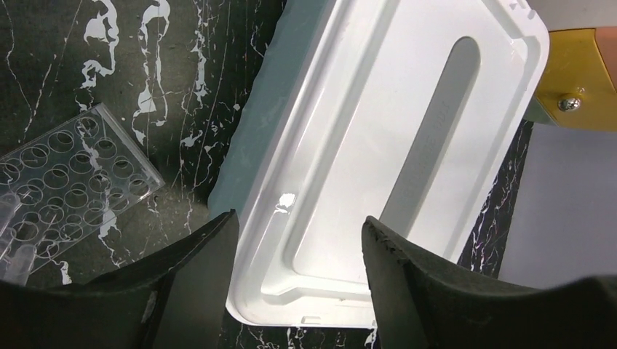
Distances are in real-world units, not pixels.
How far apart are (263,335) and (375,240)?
0.339 metres

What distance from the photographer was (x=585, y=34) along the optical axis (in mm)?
277

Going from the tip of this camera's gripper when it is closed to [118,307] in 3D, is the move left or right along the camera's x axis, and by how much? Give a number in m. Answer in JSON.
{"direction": "left", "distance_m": 0.029}

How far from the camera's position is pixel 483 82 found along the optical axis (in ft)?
0.773

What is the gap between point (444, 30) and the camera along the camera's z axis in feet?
0.664

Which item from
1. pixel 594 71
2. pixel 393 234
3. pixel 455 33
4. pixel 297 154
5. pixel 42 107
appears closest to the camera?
pixel 393 234

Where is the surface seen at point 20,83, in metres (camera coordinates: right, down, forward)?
(-0.203, -0.067, 0.223)

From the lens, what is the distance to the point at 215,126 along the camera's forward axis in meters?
0.300

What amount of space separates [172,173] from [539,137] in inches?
26.65

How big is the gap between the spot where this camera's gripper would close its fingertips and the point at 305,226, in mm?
38

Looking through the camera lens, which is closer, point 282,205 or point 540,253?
point 282,205

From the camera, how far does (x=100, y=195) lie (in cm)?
24.5

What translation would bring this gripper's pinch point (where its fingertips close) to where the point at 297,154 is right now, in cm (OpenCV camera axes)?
(-0.1, -3.0, 2.2)

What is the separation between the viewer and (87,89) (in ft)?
0.798

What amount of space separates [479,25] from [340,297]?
215 millimetres

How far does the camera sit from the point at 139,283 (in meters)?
0.065

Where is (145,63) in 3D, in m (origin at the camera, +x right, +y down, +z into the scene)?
(-0.130, -0.095, 0.258)

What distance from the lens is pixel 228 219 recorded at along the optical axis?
0.130 metres

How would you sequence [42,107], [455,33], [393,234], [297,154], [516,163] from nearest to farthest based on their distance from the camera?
[393,234] < [297,154] < [455,33] < [42,107] < [516,163]

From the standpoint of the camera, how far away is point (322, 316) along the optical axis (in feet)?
0.706

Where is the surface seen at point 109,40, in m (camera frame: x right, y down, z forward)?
(-0.151, -0.107, 0.242)

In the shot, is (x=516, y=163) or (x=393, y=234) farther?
(x=516, y=163)

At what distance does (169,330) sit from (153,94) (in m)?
0.241

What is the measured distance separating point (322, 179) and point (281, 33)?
0.538 ft

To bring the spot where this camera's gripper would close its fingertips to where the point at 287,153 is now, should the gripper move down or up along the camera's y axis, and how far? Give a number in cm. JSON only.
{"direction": "up", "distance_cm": 3.1}

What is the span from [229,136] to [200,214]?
0.275 ft
